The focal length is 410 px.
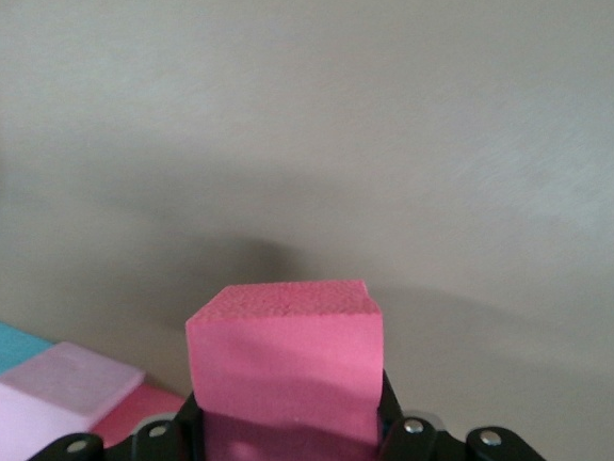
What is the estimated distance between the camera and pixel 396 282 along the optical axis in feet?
0.834

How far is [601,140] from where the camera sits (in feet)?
0.736

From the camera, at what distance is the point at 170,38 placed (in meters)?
0.259

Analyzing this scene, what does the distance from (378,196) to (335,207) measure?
27 mm

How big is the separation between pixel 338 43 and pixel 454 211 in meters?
0.121

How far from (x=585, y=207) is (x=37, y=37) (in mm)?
357

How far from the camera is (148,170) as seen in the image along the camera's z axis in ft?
0.894

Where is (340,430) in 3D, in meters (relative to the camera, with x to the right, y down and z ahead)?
(0.010, 0.060, 0.122)

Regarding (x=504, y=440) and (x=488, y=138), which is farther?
(x=488, y=138)

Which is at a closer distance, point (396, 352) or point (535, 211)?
point (535, 211)

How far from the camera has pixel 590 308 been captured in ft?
0.776

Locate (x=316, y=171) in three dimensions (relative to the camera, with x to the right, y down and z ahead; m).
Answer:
(0.006, -0.036, 0.254)

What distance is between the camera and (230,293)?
16.0 centimetres

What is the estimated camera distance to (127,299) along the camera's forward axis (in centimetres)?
28.7

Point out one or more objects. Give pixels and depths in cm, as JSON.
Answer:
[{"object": "crimson block", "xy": [287, 372], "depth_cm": 12.0}]

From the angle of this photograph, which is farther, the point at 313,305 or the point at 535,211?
the point at 535,211

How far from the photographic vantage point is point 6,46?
0.914 ft

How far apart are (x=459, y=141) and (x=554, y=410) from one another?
177 millimetres
